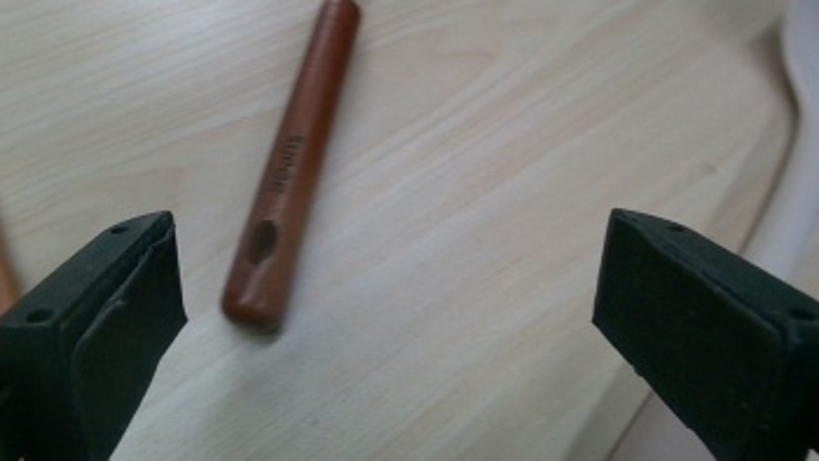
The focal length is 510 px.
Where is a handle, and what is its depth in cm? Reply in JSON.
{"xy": [258, 286], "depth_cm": 14.7}
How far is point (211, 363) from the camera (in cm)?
14.7
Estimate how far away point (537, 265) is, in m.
0.17
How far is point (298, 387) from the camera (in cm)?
14.6
